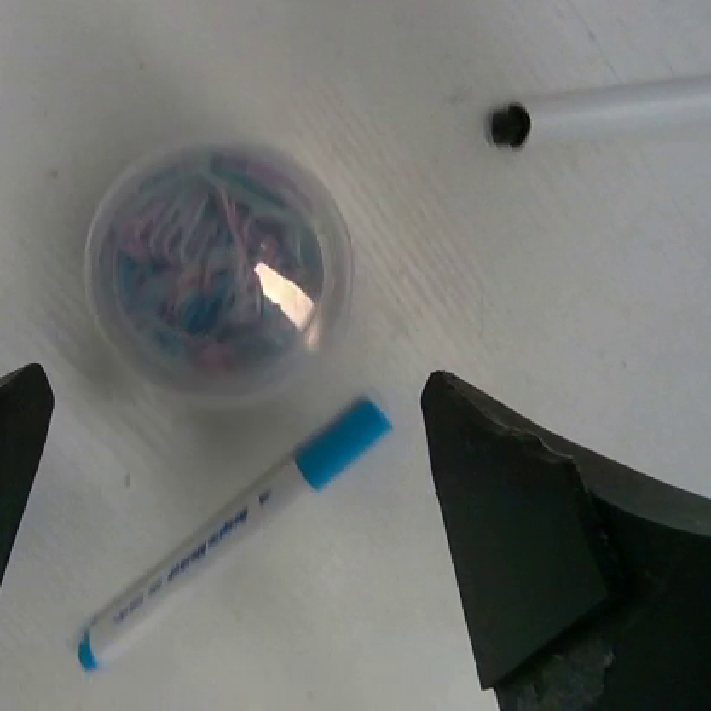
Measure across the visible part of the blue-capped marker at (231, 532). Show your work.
True size ≈ 12.7 cm
Endpoints: (78, 660), (380, 409)
Size in the image = √((380 - 78)² + (660 - 409)²) = 393 px
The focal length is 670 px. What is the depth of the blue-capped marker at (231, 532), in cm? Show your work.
Depth = focal length × true size / size in the image = 670 × 12.7 / 393 = 21.7 cm
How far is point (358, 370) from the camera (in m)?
0.20
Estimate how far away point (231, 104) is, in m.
0.19
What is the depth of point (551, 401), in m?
0.21
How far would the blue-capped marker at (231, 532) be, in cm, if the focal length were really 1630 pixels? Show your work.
Depth = focal length × true size / size in the image = 1630 × 12.7 / 393 = 52.7 cm
